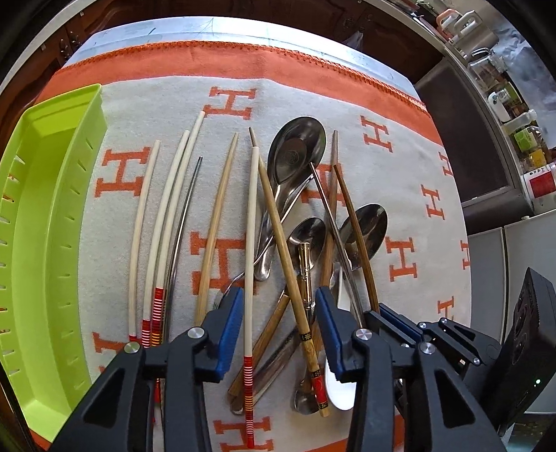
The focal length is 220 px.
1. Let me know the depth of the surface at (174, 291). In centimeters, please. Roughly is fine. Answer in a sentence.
The depth is 14 cm.
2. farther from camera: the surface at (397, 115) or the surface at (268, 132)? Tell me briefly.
the surface at (397, 115)
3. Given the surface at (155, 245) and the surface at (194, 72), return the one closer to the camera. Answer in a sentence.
The closer one is the surface at (155, 245).
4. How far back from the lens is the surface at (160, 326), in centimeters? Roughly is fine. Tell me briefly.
Estimated at 12 cm.
